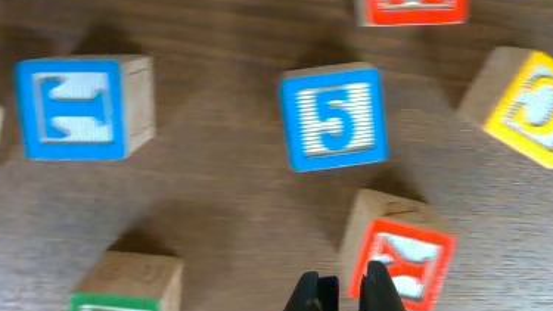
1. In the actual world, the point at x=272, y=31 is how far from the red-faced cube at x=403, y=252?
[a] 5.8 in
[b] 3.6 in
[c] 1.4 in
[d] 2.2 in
b
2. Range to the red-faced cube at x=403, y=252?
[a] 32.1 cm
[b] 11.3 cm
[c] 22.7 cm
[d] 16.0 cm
d
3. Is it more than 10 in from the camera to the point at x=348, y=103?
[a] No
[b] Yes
a
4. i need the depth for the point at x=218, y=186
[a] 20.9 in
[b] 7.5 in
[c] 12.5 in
b
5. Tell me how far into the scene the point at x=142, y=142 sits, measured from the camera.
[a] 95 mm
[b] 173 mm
b
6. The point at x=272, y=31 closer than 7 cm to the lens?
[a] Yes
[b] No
b
